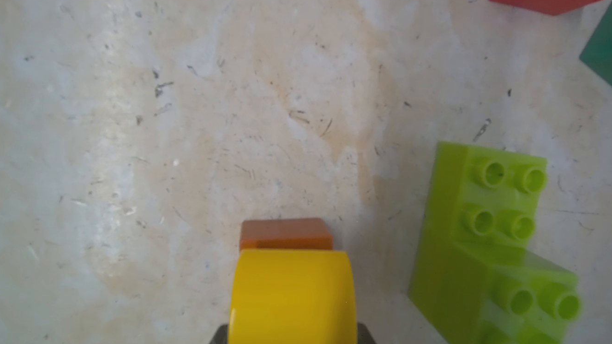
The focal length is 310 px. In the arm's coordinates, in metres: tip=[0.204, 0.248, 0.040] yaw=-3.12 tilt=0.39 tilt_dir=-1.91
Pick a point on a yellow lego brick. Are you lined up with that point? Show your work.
Yellow lego brick: at (292, 307)
Going straight down, the gripper lands at: (296, 331)
Error right in the picture ≈ -0.004 m
Error up in the picture ≈ 0.019 m
Picture right, in the arm's axes = (cos(yaw), sin(yaw)) = (cos(-3.12), sin(-3.12)) = (-1.000, -0.022)
Picture up, in the arm's axes = (-sin(yaw), cos(yaw)) = (0.022, -1.000)
Move = error right × picture right + error up × picture up = -0.004 × (-1.000, -0.022) + 0.019 × (0.022, -1.000) = (0.004, -0.019) m
Goal = tip + move = (0.204, 0.248) + (0.004, -0.019) = (0.208, 0.229) m
Distance to move = √(0.004² + (-0.019)²) = 0.019 m
Lined up (within 0.02 m)? 0.019 < 0.02, so yes
